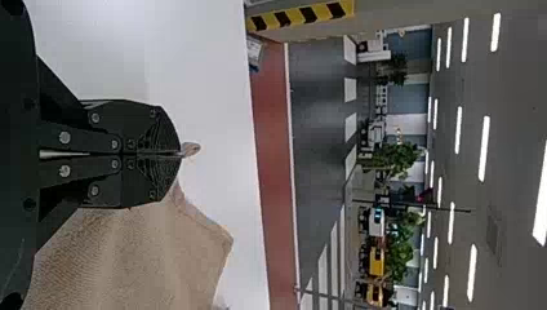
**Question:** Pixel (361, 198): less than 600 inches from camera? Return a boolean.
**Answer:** true

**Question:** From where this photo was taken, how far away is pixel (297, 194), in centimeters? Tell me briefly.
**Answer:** Seen from the camera, pixel (297, 194) lies at a depth of 346.8 centimeters.

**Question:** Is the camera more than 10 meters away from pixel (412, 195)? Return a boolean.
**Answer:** false

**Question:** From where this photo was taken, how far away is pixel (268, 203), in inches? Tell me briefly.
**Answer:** The distance from the camera to pixel (268, 203) is 103.9 inches.

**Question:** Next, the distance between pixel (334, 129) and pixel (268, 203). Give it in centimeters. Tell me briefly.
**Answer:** The distance separating pixel (334, 129) and pixel (268, 203) is roughly 320.0 centimeters.

